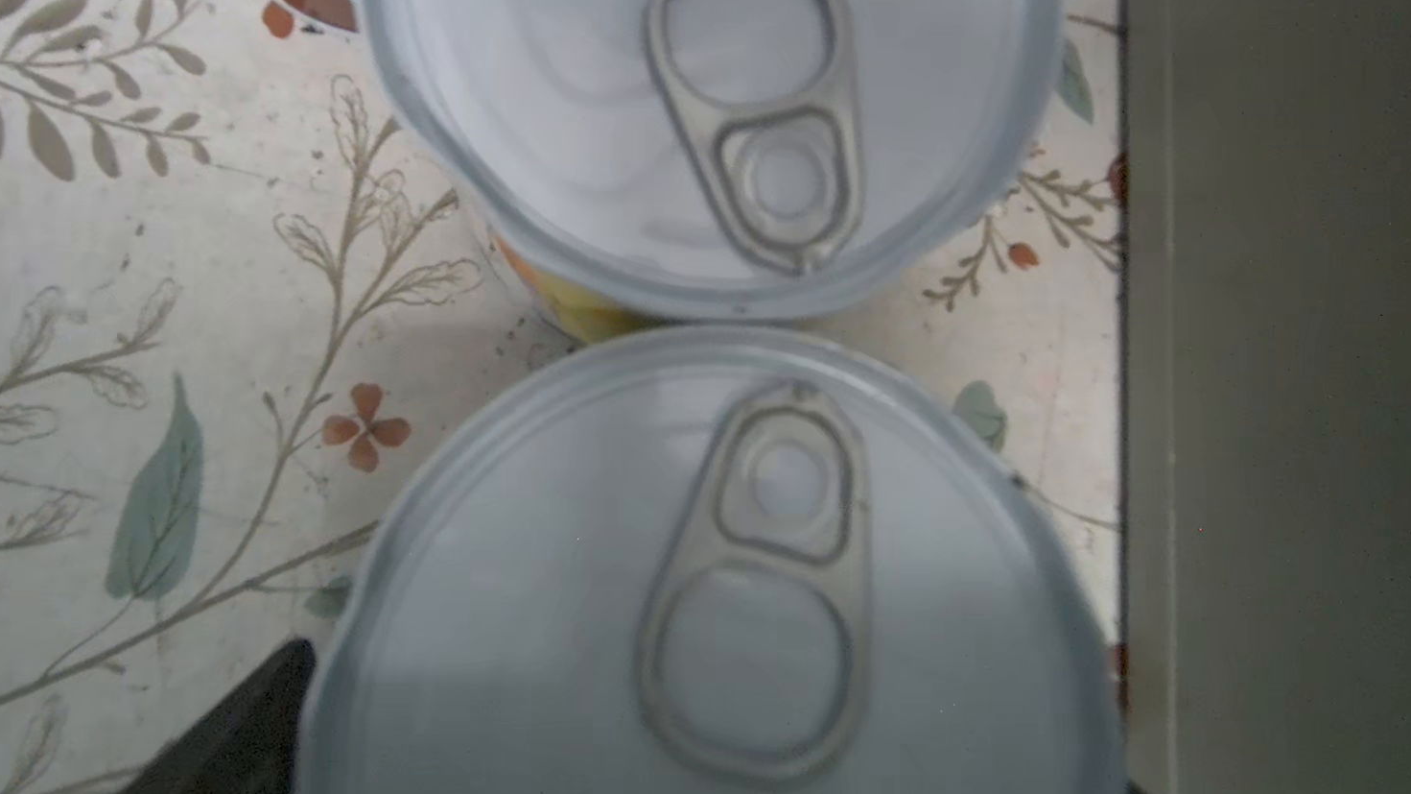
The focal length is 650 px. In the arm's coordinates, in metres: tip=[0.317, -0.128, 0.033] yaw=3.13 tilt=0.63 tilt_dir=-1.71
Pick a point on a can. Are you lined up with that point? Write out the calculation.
Can: at (709, 608)
Going straight down, the gripper lands at: (618, 680)
Gap right in the picture ~ 0.005 m
Gap up in the picture ~ 0.019 m
Picture right, in the arm's axes = (cos(yaw), sin(yaw)) = (cos(3.13), sin(3.13)) = (-1.000, 0.012)
Picture up, in the arm's axes = (-sin(yaw), cos(yaw)) = (-0.012, -1.000)
Move = gap right * picture right + gap up * picture up = 0.005 * (-1.000, 0.012) + 0.019 * (-0.012, -1.000) = (-0.005, -0.019) m
Goal = tip + move = (0.317, -0.128) + (-0.005, -0.019) = (0.312, -0.147) m
Length of the move = sqrt((-0.005)**2 + (-0.019)**2) = 0.01965 m
Lined up (within 0.02 m)? 0.01965 < 0.02, so yes
